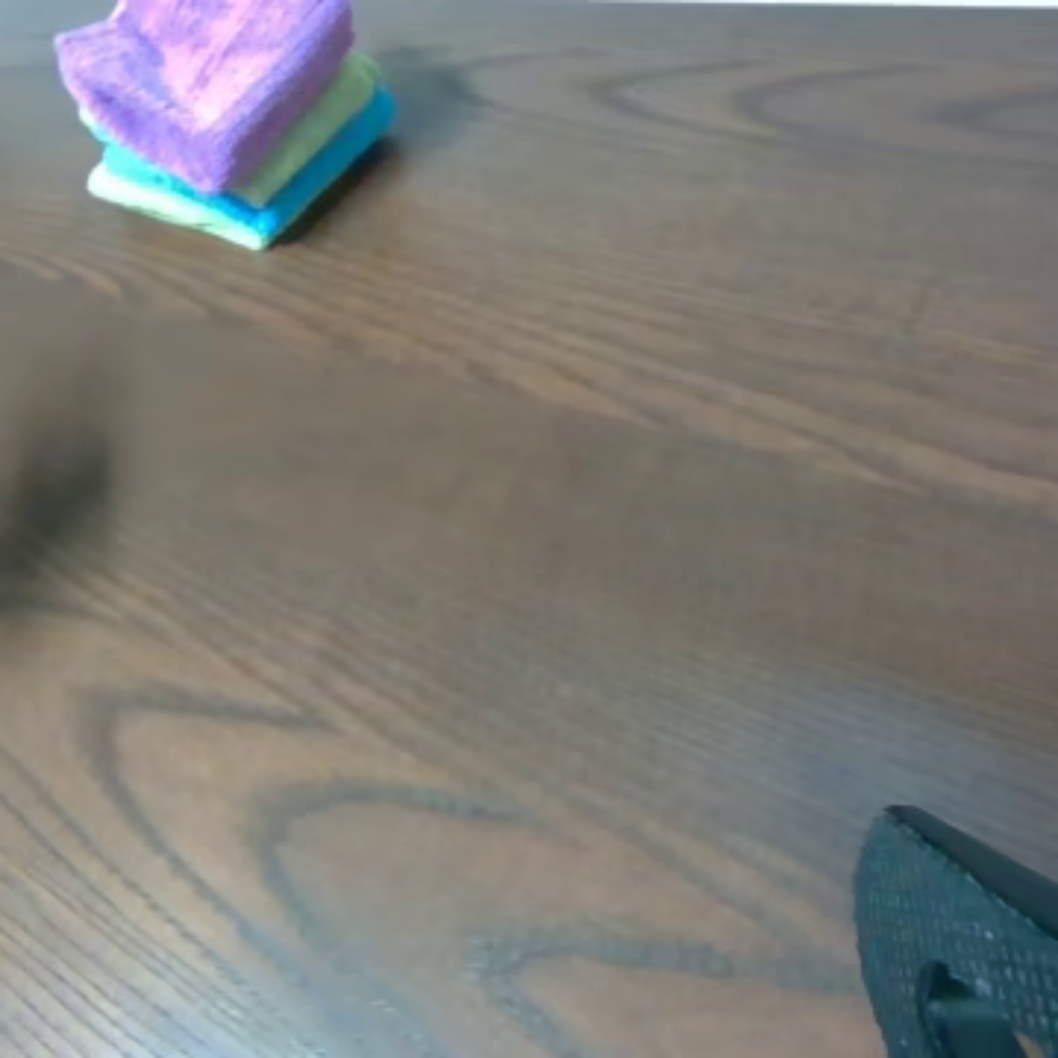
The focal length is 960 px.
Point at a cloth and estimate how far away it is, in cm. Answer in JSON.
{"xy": [195, 74], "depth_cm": 51.7}
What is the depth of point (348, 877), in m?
0.334
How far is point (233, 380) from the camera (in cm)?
50.9
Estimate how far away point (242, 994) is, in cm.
32.0
